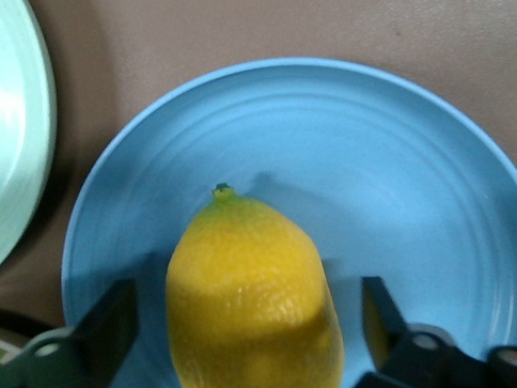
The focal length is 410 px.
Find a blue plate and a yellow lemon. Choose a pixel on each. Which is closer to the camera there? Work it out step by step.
Blue plate: pixel (436, 187), depth: about 15.9 cm
Yellow lemon: pixel (254, 299), depth: about 13.1 cm
Depths: 13.1 < 15.9
Answer: yellow lemon
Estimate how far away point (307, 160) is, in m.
0.17
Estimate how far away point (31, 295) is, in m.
0.20
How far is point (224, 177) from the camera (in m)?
0.17
